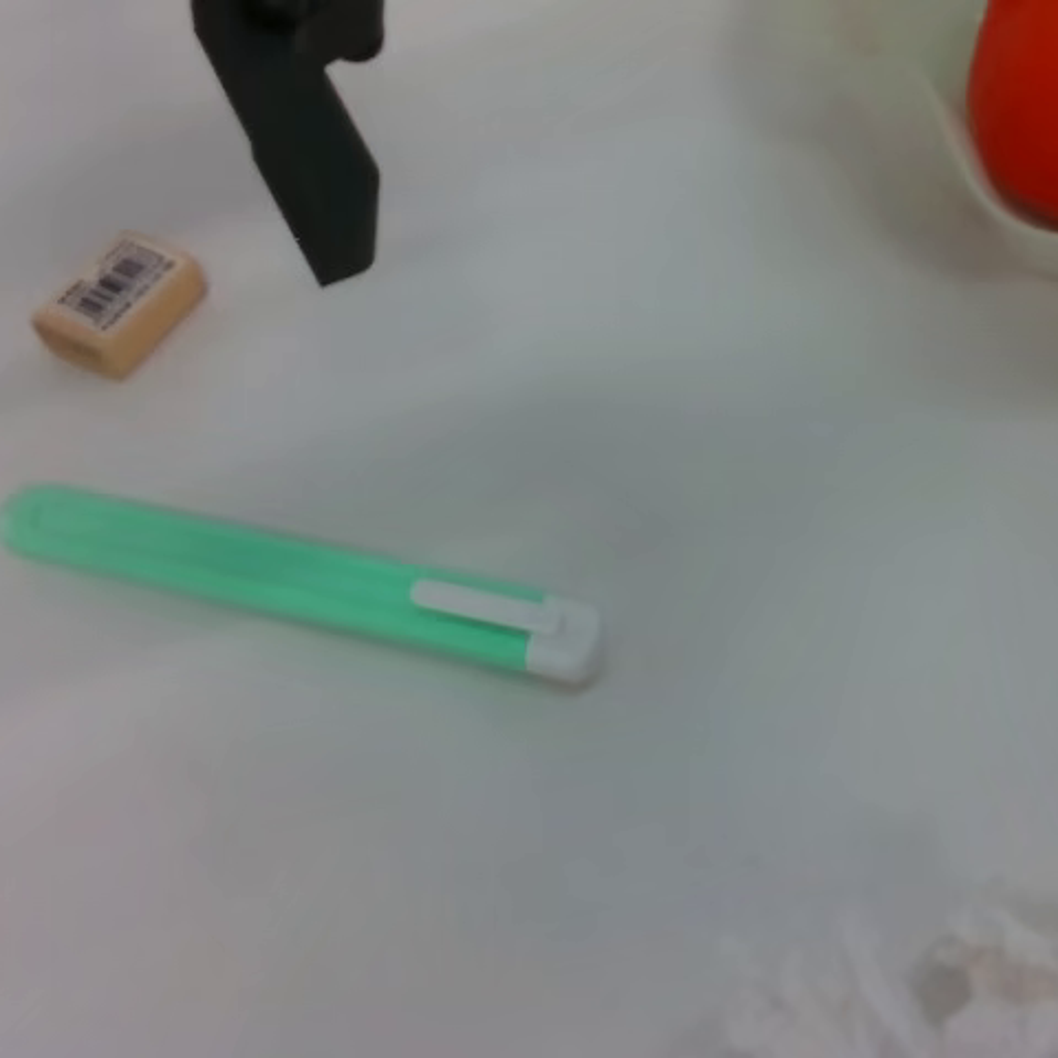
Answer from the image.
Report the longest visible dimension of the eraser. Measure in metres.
0.035 m
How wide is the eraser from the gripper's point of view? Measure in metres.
0.023 m
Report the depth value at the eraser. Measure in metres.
0.298 m
